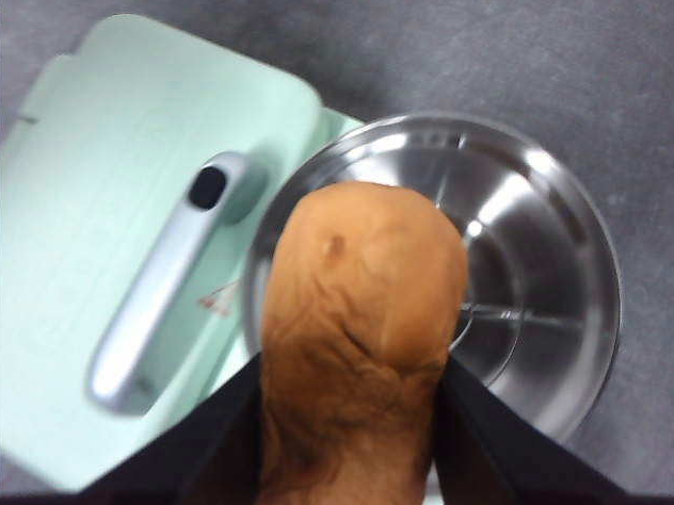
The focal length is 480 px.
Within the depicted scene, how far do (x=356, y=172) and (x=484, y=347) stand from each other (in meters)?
0.10

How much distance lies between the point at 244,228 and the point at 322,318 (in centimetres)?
17.8

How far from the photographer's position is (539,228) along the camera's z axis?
0.21 metres

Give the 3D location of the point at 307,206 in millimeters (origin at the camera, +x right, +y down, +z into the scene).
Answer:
(-7, -10, 108)

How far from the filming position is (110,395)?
225mm

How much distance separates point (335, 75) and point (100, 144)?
182 millimetres

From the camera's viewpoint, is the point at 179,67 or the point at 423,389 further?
the point at 179,67

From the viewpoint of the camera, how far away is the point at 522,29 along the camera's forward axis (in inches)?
14.45

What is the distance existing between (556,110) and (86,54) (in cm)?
31.8

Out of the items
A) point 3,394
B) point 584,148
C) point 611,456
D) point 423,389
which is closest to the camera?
point 423,389

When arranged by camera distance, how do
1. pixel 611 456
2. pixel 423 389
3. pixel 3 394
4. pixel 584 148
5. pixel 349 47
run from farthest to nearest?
1. pixel 349 47
2. pixel 584 148
3. pixel 611 456
4. pixel 3 394
5. pixel 423 389

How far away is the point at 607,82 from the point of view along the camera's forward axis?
0.35 metres

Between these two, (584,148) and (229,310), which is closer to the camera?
(229,310)

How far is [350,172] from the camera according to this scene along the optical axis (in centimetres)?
20.4

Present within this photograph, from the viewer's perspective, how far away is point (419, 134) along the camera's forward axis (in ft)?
0.67

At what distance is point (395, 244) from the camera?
99 mm

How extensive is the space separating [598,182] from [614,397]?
147mm

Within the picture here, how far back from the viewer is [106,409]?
23.0 centimetres

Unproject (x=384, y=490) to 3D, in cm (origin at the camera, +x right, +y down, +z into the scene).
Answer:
(0.9, 4.4, 8.9)

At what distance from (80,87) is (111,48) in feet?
0.10

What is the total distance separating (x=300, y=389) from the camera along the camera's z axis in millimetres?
93

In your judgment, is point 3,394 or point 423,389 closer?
point 423,389

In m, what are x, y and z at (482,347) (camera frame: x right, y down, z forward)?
(0.067, 0.044, 0.222)
